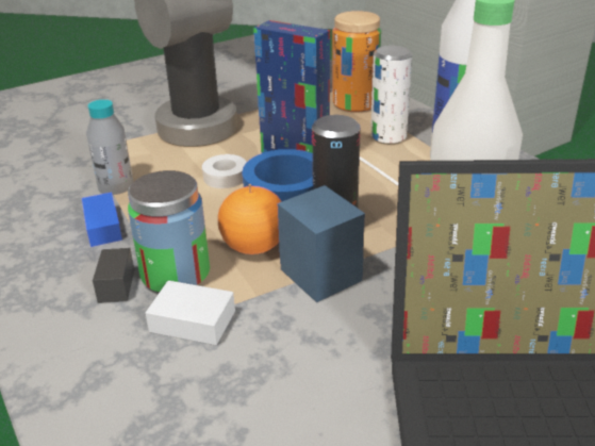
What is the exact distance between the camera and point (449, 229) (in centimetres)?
53.1

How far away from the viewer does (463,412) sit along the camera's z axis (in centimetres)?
53.7

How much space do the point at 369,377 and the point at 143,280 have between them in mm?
259

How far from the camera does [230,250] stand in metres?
0.75

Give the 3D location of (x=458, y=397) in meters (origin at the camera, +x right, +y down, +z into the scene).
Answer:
(0.133, 0.144, 0.550)

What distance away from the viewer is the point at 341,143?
696 millimetres

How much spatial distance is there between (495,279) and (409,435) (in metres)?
0.14

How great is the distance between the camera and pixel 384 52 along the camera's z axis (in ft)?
2.94

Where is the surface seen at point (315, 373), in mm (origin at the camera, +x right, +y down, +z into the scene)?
(16, 134, 594)

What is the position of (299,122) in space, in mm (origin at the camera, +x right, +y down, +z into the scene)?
(3, -131, 854)

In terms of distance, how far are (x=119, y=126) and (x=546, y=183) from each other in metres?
0.53

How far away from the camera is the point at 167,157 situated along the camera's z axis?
3.084 ft

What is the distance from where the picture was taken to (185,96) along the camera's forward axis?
3.093ft

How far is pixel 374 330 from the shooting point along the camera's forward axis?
2.089ft

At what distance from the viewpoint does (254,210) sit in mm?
699
